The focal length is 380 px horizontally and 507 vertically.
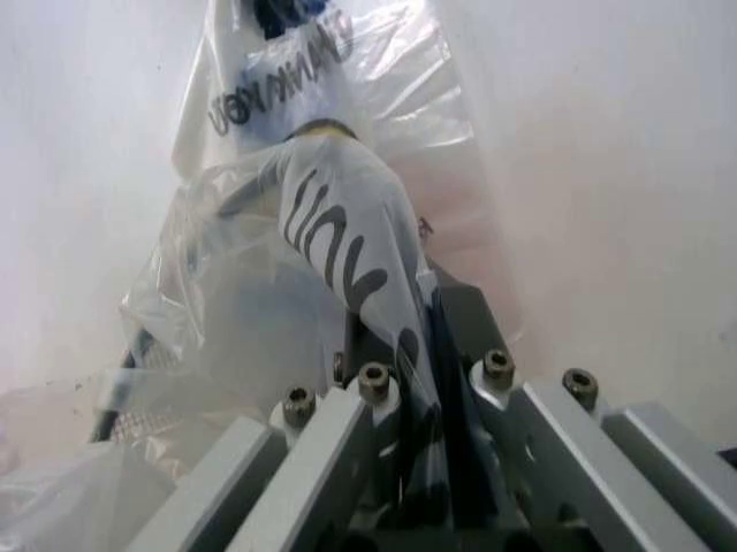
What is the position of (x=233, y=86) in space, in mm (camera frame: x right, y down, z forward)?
(-128, -140, 362)

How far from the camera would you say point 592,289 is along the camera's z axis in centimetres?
36.0

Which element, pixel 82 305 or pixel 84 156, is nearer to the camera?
pixel 84 156

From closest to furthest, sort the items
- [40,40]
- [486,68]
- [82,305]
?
1. [486,68]
2. [40,40]
3. [82,305]

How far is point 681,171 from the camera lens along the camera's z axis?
0.318 m

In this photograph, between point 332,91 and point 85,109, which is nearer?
point 332,91

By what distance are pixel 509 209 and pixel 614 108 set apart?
0.103 metres

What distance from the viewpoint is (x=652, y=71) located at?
0.303 m

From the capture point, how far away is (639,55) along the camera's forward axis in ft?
0.988

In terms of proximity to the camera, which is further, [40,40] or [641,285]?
[40,40]

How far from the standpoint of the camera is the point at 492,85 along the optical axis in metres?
0.328

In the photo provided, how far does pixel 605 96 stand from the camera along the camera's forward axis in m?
0.313

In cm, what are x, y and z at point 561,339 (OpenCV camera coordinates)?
(20.0, 4.7, 38.0)

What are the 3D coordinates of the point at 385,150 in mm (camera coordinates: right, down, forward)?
(18, -86, 334)

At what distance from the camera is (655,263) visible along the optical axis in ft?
1.123

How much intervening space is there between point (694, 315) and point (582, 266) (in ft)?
0.358

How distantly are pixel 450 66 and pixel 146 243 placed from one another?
37.9 centimetres

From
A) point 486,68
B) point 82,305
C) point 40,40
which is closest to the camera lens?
point 486,68

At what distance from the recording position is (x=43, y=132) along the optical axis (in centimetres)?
43.5

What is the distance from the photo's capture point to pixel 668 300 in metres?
0.349

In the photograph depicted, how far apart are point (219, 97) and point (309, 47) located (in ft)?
0.330

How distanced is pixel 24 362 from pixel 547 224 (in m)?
0.726

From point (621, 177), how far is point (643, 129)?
0.107 feet
